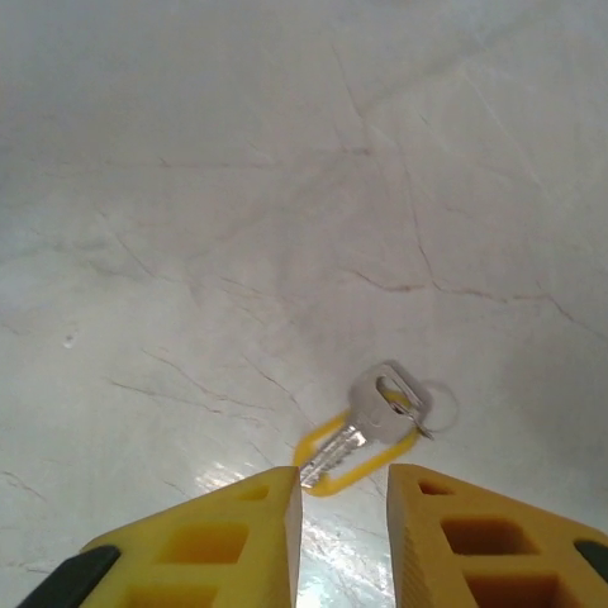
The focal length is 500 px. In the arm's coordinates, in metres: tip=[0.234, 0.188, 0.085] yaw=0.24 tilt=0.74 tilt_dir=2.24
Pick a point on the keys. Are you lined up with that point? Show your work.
Keys: pixel (376, 408)
Where the gripper would land if lowered straight down: (425, 456)
Gap right in the picture ≈ -0.016 m
Gap up in the picture ≈ 0.015 m
Picture right, in the arm's axes = (cos(yaw), sin(yaw)) = (cos(0.24), sin(0.24)) = (0.971, 0.238)
Picture up, in the arm's axes = (-sin(yaw), cos(yaw)) = (-0.238, 0.971)
Move = gap right · picture right + gap up · picture up = -0.016 · (0.971, 0.238) + 0.015 · (-0.238, 0.971) = (-0.019, 0.011) m
New position = tip + move = (0.234, 0.188) + (-0.019, 0.011) = (0.215, 0.199) m
Length of the move = √((-0.019)² + 0.011²) = 0.022 m
Lined up (within 0.02 m)? 0.022 ≥ 0.02, so no
